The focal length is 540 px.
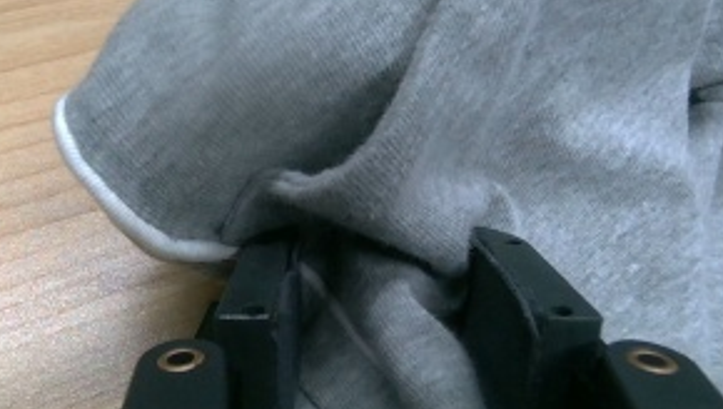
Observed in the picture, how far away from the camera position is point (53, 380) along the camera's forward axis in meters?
0.09

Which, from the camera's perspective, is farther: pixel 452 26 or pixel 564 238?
pixel 564 238

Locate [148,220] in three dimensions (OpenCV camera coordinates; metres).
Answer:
(-0.035, 0.003, 0.086)

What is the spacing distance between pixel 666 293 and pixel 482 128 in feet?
0.20

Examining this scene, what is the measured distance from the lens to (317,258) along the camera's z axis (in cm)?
9.8

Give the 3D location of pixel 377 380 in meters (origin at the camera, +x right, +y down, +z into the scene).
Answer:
(0.003, 0.029, 0.089)

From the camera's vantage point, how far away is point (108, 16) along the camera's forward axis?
0.460 feet

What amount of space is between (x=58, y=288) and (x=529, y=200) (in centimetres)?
9.8

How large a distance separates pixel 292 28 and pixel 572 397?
0.214 feet

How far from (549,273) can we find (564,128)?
40 mm

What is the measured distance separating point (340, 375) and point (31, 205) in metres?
0.07

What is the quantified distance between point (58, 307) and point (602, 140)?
0.12 metres

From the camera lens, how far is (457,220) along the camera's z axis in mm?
96

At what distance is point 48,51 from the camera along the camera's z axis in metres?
0.13

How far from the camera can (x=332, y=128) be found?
0.09m

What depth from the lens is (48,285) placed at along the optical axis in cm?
10.2

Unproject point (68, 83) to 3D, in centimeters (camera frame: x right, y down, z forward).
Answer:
(-7.0, -2.9, 12.7)

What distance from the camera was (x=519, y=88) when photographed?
3.96 inches

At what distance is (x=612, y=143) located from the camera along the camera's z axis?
0.12 meters

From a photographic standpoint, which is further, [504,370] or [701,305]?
[701,305]

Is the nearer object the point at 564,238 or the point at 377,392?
the point at 377,392
